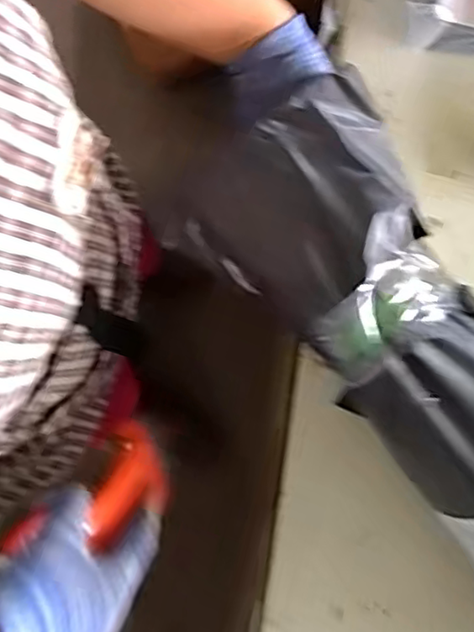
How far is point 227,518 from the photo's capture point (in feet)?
4.242

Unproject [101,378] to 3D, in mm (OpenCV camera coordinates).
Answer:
(-118, 47, 578)

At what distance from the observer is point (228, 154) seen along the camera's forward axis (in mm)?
389

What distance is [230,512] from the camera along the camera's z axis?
4.252ft

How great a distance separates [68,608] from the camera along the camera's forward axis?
0.433 metres

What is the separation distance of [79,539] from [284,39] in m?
0.362

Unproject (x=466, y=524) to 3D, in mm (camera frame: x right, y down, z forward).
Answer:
(138, 117, 396)

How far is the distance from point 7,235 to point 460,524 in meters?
0.313

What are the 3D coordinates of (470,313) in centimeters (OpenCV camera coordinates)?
(14.5, -0.4, 37.9)

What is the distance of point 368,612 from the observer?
1.625 feet

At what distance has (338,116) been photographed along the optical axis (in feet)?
1.183

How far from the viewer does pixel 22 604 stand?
41.8 cm

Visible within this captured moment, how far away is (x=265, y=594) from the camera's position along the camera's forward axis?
50.0 centimetres

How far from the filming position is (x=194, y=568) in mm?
1510
